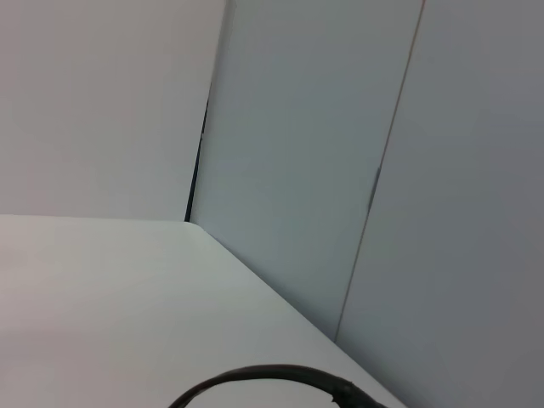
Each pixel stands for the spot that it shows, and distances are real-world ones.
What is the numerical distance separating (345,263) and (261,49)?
0.337 m

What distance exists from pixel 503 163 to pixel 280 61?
358mm

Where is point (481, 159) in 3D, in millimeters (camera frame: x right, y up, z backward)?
(177, 40, -450)

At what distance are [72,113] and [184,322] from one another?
37.2 cm

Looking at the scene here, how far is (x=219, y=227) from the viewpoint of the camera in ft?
2.708

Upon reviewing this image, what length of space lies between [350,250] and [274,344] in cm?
13.4

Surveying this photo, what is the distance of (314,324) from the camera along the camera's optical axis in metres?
0.632

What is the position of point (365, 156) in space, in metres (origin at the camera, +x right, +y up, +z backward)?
(0.097, 0.053, -0.565)

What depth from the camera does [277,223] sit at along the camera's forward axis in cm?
69.8

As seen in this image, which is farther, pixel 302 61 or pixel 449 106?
pixel 302 61

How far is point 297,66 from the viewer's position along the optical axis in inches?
26.23

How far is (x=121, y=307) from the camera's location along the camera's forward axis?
554 millimetres

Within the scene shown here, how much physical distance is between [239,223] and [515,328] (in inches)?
17.41

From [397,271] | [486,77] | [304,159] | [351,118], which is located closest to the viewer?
[486,77]

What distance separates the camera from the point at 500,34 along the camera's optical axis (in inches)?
17.24

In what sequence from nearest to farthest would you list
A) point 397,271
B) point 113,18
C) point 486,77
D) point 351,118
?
point 486,77
point 397,271
point 351,118
point 113,18

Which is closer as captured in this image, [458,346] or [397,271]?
[458,346]

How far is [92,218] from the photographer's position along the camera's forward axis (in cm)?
80.5

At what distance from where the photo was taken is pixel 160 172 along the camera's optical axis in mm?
841

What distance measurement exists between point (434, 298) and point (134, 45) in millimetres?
547

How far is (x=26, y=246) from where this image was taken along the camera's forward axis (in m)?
0.650

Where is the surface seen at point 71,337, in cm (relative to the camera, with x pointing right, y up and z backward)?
(-18.9, -12.2, -47.7)

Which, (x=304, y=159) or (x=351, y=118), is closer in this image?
(x=351, y=118)
